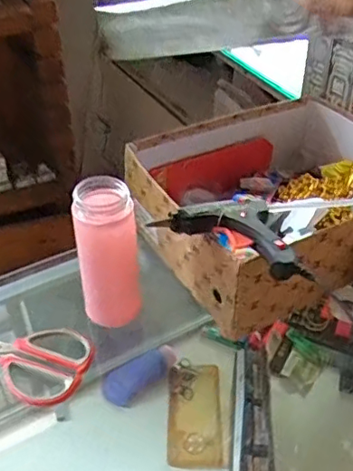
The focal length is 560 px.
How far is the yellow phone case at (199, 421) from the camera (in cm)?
80.4
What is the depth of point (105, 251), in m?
0.554
